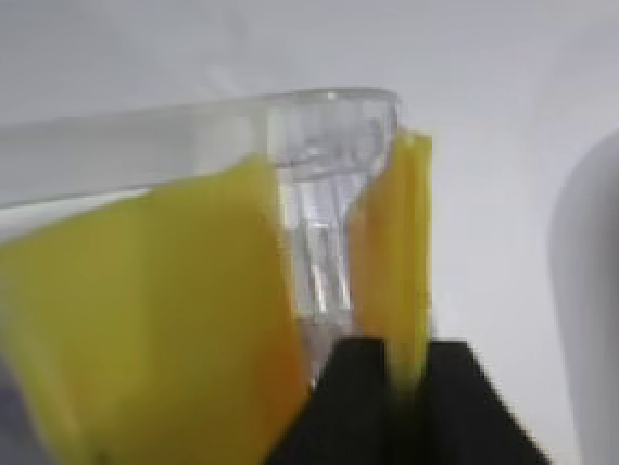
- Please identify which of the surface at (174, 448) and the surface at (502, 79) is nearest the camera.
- The surface at (174, 448)
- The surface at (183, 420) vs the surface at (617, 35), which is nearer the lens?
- The surface at (183, 420)
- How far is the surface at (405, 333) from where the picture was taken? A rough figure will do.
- About 12 cm
